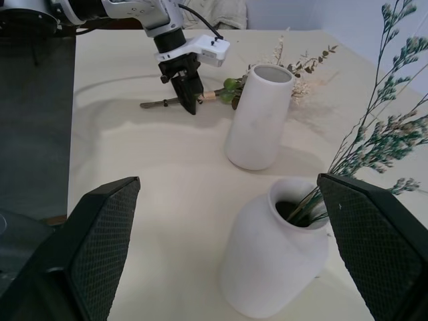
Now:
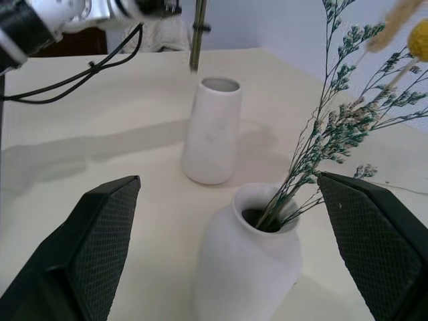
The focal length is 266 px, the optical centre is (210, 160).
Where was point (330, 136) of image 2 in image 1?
[374, 145]
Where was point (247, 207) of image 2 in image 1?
[282, 200]
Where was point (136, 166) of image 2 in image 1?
[182, 143]
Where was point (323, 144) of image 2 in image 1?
[364, 153]
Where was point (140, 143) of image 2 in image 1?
[188, 122]
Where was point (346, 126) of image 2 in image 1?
[391, 137]
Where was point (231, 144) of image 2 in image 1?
[276, 134]
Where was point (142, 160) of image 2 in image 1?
[189, 138]
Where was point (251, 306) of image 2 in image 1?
[272, 290]
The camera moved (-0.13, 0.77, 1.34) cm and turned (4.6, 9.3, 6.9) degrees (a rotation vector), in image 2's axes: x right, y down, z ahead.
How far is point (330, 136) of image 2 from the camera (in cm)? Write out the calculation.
In image 1: (374, 145)
Lens distortion: small
Corrected for the turn = (374, 145) rotated by (-4.6, -9.3, -6.9) degrees = (318, 151)
Shift in y = 151 − 136 = 15 px
Pixels from centre = 151 − 160 = -9 px
Depth = (focal length × move down − pixels from centre × move ahead) / shift = (266 × 0.77 − (-9) × 1.34) / 15 = (204.82 − (-12.06)) / 15 = 216.88 / 15 = 14.5 cm
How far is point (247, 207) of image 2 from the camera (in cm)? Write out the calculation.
In image 1: (282, 200)
Lens distortion: small
Corrected for the turn = (282, 200) rotated by (-4.6, -9.3, -6.9) degrees = (243, 214)
Shift in y = 214 − 207 = 7 px, too small to triangulate
Depth by eye ≈ 18.9 cm
